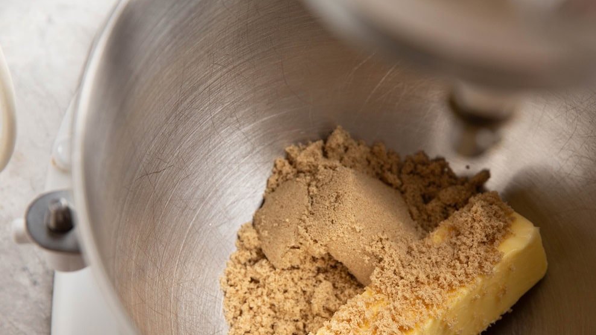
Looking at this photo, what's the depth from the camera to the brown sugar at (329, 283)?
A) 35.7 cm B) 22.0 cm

A)

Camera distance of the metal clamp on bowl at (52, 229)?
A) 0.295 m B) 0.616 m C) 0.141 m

A)

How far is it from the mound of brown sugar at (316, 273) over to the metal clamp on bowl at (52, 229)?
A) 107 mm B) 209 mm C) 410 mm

A)

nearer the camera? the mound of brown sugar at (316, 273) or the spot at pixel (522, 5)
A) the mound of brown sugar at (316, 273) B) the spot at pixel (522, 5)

B)

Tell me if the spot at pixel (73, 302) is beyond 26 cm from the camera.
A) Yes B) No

A)

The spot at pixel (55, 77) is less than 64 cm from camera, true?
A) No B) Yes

B)

